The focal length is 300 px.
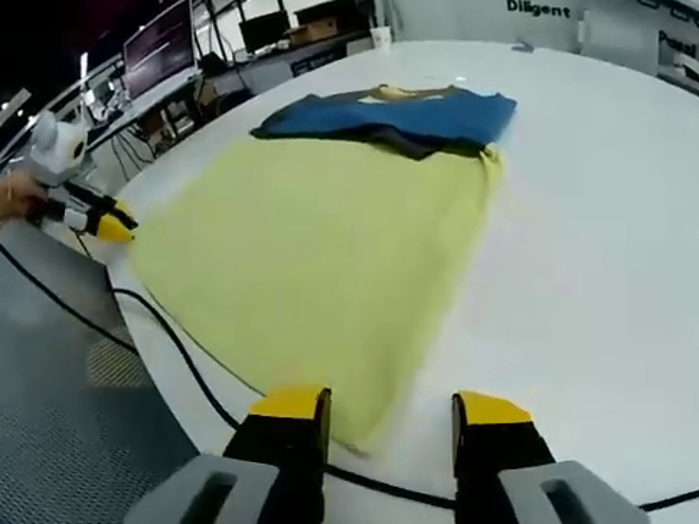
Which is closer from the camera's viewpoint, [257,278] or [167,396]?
[167,396]

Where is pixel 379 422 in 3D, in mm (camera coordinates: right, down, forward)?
(12, 71, 121)

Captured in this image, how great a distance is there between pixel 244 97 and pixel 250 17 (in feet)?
9.129

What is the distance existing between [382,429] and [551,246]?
0.146 m

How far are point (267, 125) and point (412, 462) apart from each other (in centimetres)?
44.3

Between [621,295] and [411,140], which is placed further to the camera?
[411,140]

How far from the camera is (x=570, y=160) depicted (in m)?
0.218

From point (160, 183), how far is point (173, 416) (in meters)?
0.407

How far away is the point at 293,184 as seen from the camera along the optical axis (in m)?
0.278

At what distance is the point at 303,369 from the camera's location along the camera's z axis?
5.86 inches

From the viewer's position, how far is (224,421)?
5.44 inches

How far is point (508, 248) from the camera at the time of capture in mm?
170

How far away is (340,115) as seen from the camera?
348 millimetres

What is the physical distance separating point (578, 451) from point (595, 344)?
0.056 meters

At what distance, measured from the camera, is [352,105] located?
385mm

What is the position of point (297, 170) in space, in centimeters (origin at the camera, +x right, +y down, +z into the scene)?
(-5.4, -9.2, 29.7)

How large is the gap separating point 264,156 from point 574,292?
34.7 cm

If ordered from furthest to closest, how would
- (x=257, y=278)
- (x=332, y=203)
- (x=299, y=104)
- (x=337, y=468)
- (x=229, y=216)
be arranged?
(x=299, y=104) → (x=229, y=216) → (x=332, y=203) → (x=257, y=278) → (x=337, y=468)

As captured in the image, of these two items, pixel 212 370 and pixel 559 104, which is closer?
pixel 212 370

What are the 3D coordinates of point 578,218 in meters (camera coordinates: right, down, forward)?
(0.161, -0.031, 0.170)

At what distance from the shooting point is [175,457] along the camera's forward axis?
0.411 ft

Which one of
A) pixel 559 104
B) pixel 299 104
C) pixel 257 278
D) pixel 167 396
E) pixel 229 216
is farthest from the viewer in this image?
pixel 299 104

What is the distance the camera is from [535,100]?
0.329 meters
